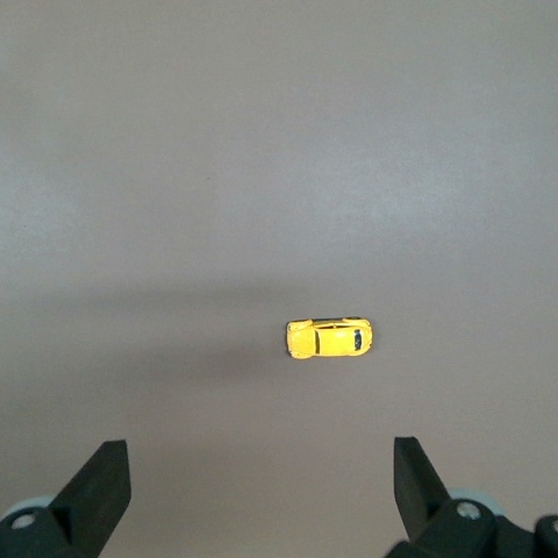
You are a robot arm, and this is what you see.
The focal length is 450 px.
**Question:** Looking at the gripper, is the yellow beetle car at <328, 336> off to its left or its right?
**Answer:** right

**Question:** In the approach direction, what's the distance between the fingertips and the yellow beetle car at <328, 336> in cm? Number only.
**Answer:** 38.4

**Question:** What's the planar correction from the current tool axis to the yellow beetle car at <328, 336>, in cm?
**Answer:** 5.7 right and 5.3 down

